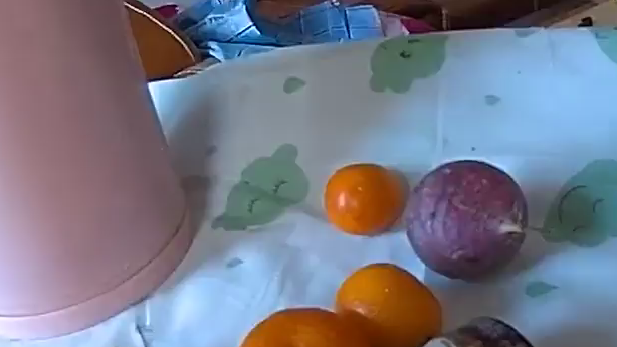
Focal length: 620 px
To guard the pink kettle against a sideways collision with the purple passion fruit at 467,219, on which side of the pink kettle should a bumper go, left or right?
right
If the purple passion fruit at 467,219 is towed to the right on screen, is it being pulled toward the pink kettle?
no
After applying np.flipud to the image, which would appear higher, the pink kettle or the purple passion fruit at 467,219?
the purple passion fruit
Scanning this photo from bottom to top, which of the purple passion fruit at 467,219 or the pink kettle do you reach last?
the pink kettle
